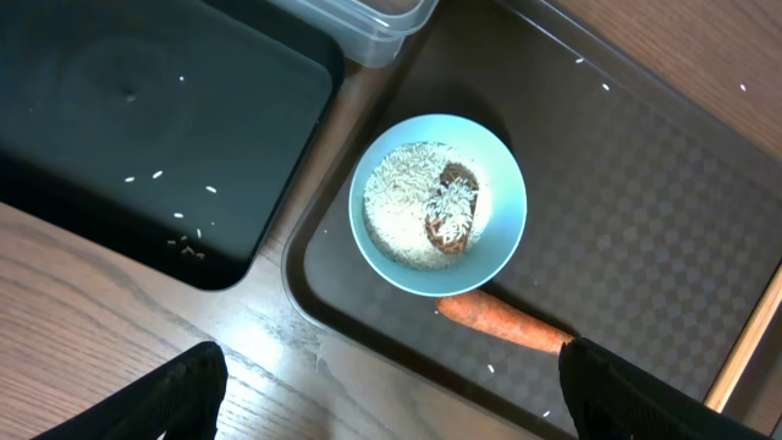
Is the black tray at (642, 267) closer to the image's left edge than to its right edge?
no
From the wrist camera's view, if the gripper slides left, is it moving toward or away from the carrot?
away from
